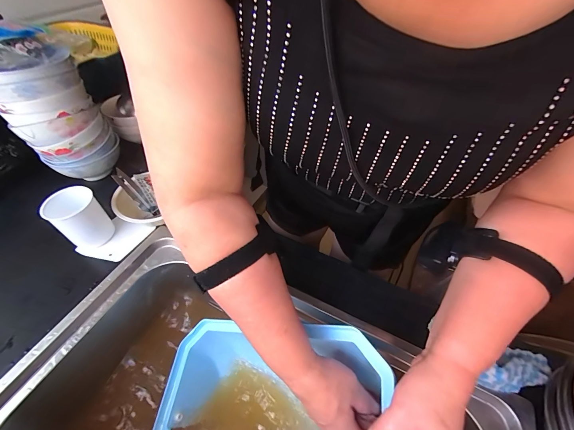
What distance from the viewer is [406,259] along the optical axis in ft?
1.908

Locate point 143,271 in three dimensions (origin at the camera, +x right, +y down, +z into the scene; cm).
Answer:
(-22.7, 8.9, 43.7)

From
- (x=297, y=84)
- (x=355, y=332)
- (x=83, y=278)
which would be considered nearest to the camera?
(x=297, y=84)

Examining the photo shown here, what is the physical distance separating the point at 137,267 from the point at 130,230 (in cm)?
7.4

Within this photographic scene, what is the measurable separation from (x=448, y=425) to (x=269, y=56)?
12.68 inches

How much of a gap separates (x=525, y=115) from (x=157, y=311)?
0.559 m

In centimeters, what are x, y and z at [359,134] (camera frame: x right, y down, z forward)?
(5.6, -6.2, 21.2)

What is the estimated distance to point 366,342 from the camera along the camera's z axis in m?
0.303

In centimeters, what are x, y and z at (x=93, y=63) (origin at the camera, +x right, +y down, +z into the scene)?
(-36.6, -28.6, 52.1)

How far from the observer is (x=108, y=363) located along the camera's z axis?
431 millimetres

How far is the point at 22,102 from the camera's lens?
0.397m

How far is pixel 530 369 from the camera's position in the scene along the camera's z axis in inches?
13.64

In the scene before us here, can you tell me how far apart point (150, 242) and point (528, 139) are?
48.4cm

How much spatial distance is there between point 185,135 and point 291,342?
0.222m

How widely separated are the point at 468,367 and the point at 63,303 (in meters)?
0.503

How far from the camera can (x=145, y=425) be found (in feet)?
1.362

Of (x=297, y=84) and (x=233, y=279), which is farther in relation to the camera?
(x=233, y=279)

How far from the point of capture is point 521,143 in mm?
180

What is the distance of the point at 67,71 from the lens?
16.94 inches

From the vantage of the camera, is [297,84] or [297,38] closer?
[297,38]

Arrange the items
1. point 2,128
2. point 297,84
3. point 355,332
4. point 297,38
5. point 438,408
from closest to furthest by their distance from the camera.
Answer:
point 297,38, point 297,84, point 438,408, point 355,332, point 2,128

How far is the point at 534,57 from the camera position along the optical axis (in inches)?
5.67
